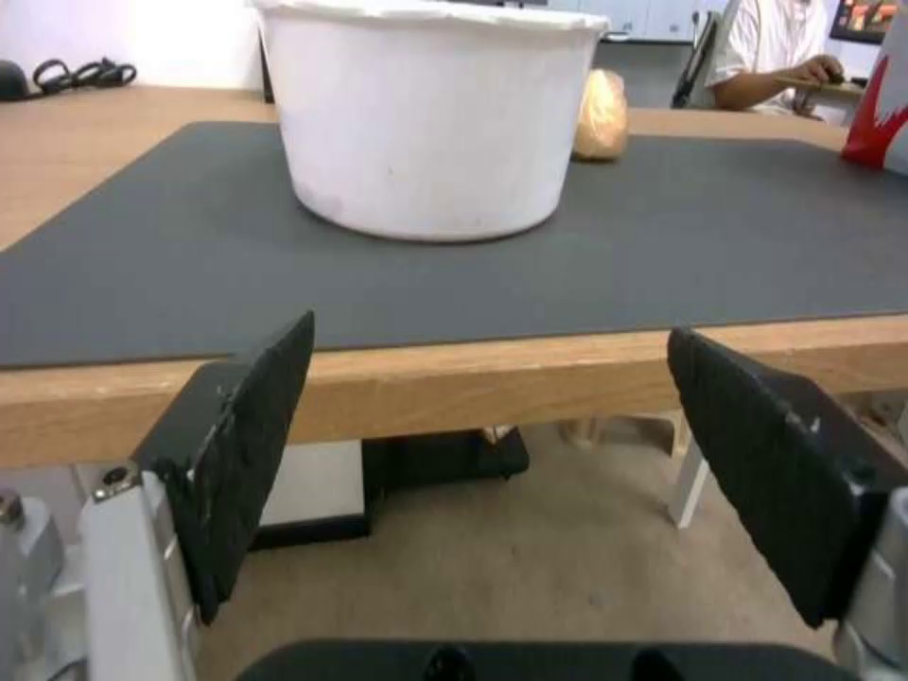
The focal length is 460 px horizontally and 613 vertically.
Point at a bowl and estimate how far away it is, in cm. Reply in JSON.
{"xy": [427, 114], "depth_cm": 24.3}
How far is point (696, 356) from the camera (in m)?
0.114
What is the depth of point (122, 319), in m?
0.201
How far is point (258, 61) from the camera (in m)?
0.744
